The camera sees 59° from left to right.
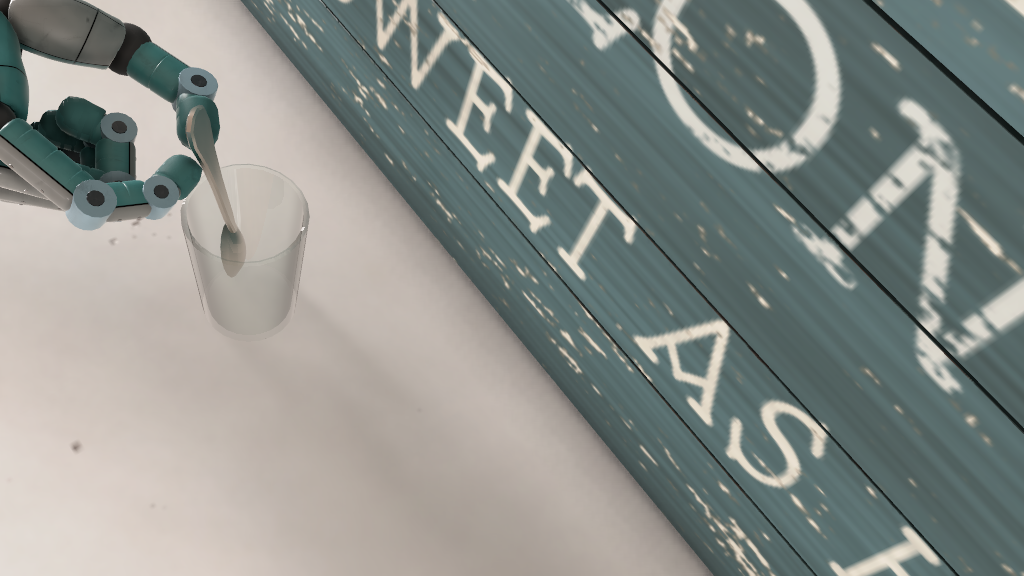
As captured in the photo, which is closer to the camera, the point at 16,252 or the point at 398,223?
the point at 16,252

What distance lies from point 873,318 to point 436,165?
0.306 m

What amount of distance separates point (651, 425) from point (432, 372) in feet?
0.476

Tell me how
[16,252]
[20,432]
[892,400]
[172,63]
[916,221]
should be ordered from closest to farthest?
[916,221]
[892,400]
[172,63]
[20,432]
[16,252]

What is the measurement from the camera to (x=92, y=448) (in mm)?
512

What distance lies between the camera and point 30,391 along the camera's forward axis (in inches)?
20.47

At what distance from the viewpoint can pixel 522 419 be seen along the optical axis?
58.0 centimetres

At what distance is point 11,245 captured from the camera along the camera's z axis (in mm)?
561

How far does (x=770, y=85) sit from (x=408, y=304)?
0.312 m

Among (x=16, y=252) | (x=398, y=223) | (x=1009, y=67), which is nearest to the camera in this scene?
(x=1009, y=67)

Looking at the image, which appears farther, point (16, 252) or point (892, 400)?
point (16, 252)

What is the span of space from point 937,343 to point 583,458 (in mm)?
266

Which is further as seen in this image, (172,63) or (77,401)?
(77,401)

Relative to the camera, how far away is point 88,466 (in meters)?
0.507

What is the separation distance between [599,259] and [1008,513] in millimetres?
229

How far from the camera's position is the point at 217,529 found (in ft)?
1.658

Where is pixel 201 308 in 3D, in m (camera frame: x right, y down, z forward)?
(-0.196, 0.013, 0.569)

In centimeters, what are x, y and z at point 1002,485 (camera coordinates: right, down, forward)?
(19.7, 7.9, 36.2)

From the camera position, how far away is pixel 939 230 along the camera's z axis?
1.091 ft

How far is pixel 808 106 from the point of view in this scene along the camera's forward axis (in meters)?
0.351

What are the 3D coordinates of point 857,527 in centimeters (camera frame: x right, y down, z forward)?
(16.8, 11.6, 43.8)

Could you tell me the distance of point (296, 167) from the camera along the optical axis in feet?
2.092

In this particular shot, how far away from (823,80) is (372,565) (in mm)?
353
